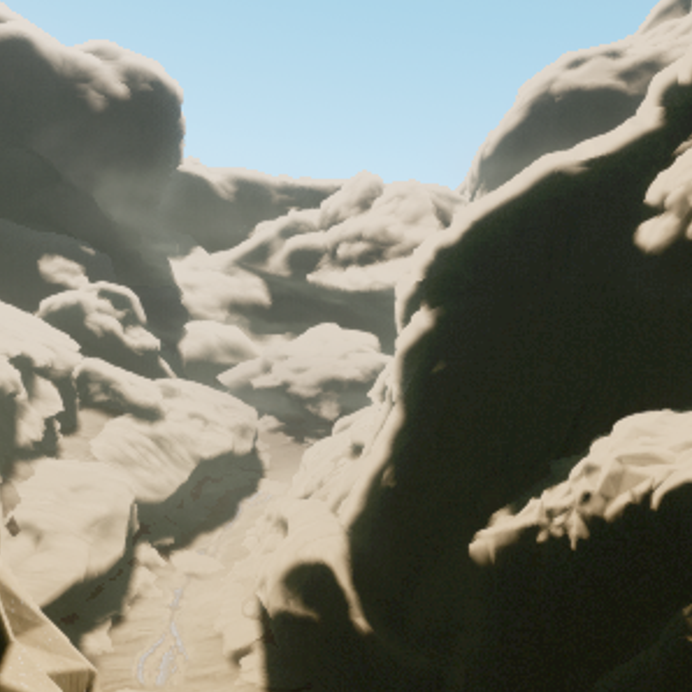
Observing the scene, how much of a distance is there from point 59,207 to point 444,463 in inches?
2314

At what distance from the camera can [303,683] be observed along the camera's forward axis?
2612 cm

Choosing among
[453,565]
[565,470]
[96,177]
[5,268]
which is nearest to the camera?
[565,470]

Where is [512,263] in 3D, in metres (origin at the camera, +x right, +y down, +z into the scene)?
(5.73, -2.55, 26.95)

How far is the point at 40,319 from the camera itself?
47316mm

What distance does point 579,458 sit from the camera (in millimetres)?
20629

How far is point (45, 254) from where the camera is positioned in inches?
2386

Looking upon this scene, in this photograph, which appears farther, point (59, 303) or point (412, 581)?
point (59, 303)

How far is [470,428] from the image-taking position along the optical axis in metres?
24.5

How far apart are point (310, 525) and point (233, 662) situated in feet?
20.6

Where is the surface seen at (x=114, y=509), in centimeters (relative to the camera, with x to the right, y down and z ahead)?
(-1062, 767, 3300)

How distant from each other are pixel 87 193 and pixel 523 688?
2610 inches

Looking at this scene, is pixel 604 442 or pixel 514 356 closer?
pixel 604 442

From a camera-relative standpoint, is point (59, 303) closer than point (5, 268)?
Yes

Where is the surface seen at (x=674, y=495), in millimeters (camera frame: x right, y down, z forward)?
(6975, 3290, 15639)

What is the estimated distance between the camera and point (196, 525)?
4062cm

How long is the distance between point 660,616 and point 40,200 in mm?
67954

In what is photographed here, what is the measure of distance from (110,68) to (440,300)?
6583cm

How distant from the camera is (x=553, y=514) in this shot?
1879cm

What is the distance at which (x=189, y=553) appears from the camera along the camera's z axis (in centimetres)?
3743

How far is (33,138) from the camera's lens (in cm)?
7460

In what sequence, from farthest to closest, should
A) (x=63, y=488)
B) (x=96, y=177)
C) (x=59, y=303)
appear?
(x=96, y=177) → (x=59, y=303) → (x=63, y=488)

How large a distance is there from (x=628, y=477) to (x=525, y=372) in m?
7.87
